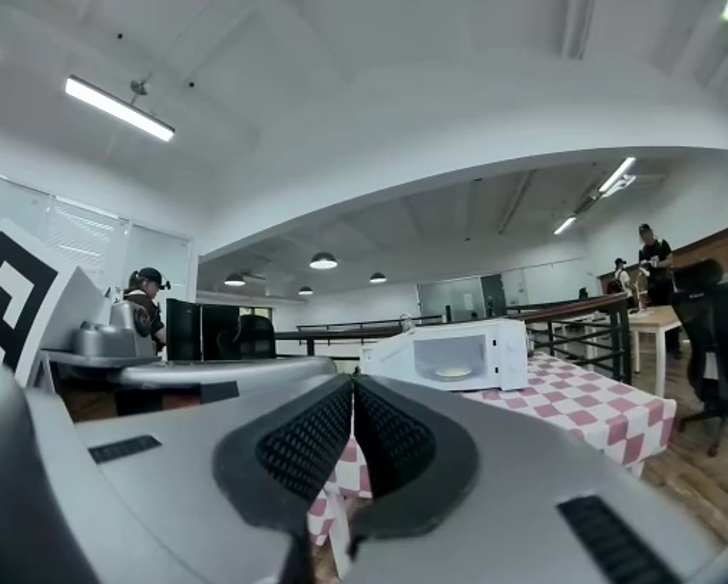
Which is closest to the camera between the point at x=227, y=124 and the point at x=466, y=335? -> I'd say the point at x=466, y=335.
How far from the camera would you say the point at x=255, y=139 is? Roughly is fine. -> 254 cm or so.
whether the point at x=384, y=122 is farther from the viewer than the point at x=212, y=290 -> no
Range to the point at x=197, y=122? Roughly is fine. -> That's 195 cm.
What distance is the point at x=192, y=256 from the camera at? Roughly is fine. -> It's roughly 270 cm from the lens.
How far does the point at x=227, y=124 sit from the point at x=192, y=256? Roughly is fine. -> That's roughly 199 cm.
